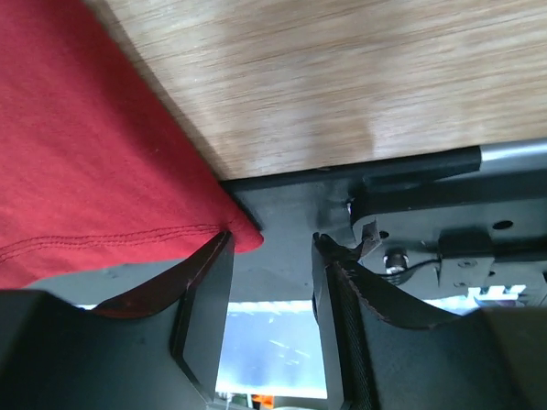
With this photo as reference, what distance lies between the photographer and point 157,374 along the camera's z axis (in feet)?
0.21

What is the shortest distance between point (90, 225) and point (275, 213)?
7.9cm

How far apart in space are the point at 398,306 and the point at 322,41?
0.205 feet

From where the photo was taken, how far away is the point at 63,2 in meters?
0.08

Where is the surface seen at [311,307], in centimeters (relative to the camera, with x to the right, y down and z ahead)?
(2.4, 6.3, 22.2)

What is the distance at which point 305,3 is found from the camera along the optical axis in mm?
75

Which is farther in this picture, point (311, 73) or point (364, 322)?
point (311, 73)

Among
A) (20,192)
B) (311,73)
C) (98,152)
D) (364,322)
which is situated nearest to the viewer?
(364,322)

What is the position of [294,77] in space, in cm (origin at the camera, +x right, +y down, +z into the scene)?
(0.5, -3.3, 9.1)

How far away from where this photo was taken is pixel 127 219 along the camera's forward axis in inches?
5.71

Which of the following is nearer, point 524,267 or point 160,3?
point 160,3

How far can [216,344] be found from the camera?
11.5 cm

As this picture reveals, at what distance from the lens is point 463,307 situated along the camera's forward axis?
0.664 feet

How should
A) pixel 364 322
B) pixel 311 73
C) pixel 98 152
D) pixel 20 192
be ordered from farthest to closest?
pixel 20 192 > pixel 98 152 > pixel 311 73 > pixel 364 322

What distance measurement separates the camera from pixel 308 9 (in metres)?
0.08

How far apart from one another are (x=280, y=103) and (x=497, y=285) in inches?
5.29

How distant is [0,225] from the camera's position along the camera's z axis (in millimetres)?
158

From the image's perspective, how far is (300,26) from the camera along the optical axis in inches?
3.14

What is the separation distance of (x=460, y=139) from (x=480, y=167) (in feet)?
0.04

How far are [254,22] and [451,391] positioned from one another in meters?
0.08

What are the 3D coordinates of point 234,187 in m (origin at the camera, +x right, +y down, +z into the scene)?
(-0.014, -0.006, 0.130)

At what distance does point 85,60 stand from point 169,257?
9.6 cm

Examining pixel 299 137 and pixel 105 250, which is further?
pixel 105 250
